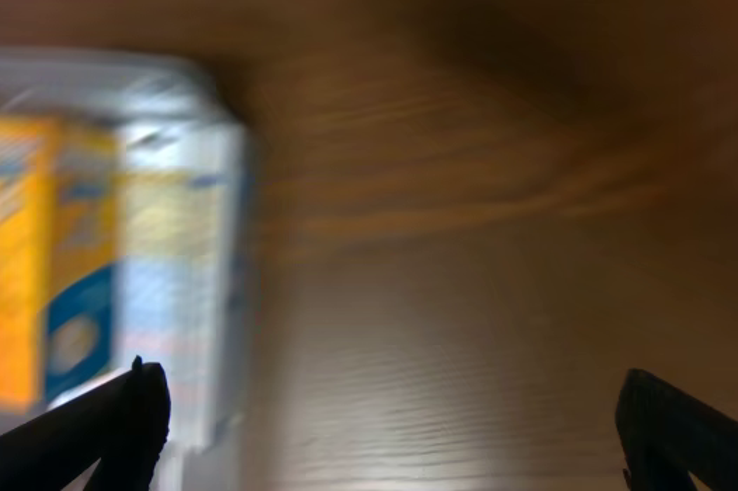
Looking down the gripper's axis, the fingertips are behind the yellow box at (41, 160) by 14.2 centimeters.
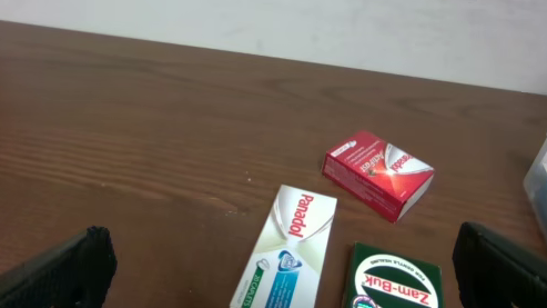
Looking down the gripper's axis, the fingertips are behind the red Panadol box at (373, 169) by 21.5 centimeters.
